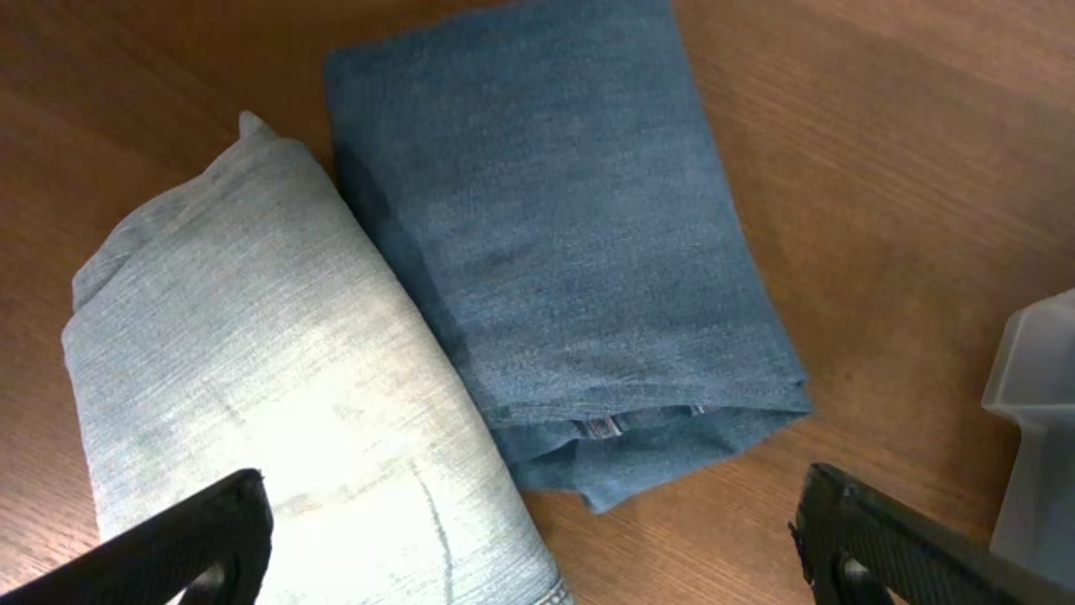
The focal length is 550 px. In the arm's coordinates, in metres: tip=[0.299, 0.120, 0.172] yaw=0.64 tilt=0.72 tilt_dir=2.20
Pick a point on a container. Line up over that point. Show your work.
Container: pixel (1033, 419)
Going straight down, the gripper lands at: (531, 468)
Offset right in the picture ≈ 0.243 m
Offset up in the picture ≈ 0.025 m
Picture right, in the arm's axes = (cos(yaw), sin(yaw)) = (cos(0.64), sin(0.64)) = (0.802, 0.597)
Picture up, in the arm's axes = (-sin(yaw), cos(yaw)) = (-0.597, 0.802)
Move = offset right × picture right + offset up × picture up = 0.243 × (0.802, 0.597) + 0.025 × (-0.597, 0.802) = (0.180, 0.165) m
Target = tip + move = (0.299, 0.120) + (0.180, 0.165) = (0.479, 0.285) m
Length of the move = √(0.180² + 0.165²) = 0.244 m
Lined up to begin with (within 0.02 m)? 0.244 ≥ 0.02, so no
